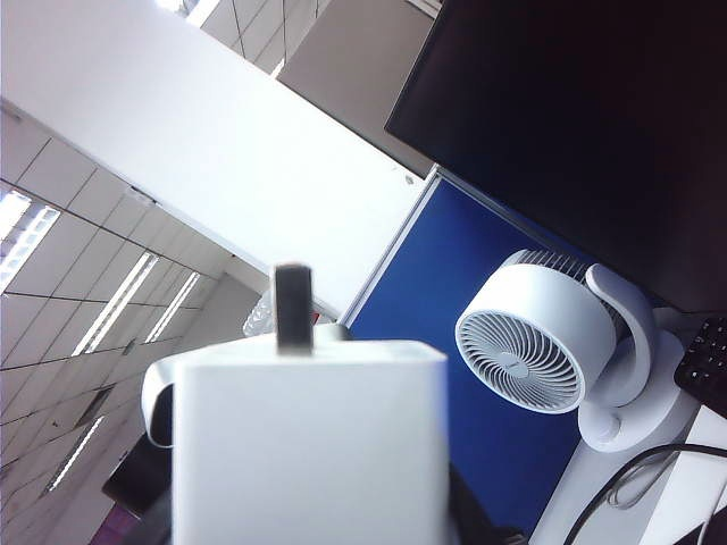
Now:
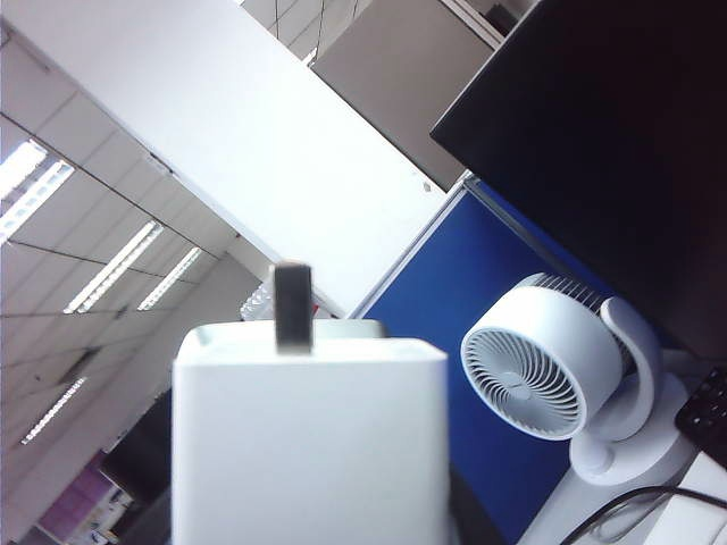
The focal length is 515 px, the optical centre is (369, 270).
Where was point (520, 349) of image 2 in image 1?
[512, 328]
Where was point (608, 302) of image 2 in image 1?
[591, 270]
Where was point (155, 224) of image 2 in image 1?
[149, 255]
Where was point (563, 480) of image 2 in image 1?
[577, 452]
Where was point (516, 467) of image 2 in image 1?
[527, 445]
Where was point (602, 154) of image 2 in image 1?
[550, 125]
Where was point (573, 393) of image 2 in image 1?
[569, 364]
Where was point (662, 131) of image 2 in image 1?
[601, 93]
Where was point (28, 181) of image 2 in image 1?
[17, 231]
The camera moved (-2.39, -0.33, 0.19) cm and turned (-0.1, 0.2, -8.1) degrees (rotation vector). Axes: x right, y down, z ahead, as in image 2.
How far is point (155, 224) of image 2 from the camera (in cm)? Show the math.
Same point in image 1: (149, 255)
Lens distortion: small
Corrected for the turn = (149, 255) rotated by (0.1, -0.2, 8.1) degrees = (151, 223)
Shift in x = 151 - 155 = -4 px, too small to triangulate
Estimated depth ~ 315.4 cm
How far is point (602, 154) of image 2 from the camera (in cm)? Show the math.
Same point in image 1: (550, 125)
Lens distortion: small
Corrected for the turn = (550, 125) rotated by (0.1, -0.2, 8.1) degrees = (567, 151)
Shift in x = 567 - 602 = -35 px
Pixels from centre = 567 - 369 = 198 px
Depth = (focal length * move right - pixels from centre * move ahead) / shift = (515 * (-2.39) - 198 * 0.19) / (-35) = (-1230.85 - 37.62) / (-35) = -1268.47 / (-35) = 36.2 cm
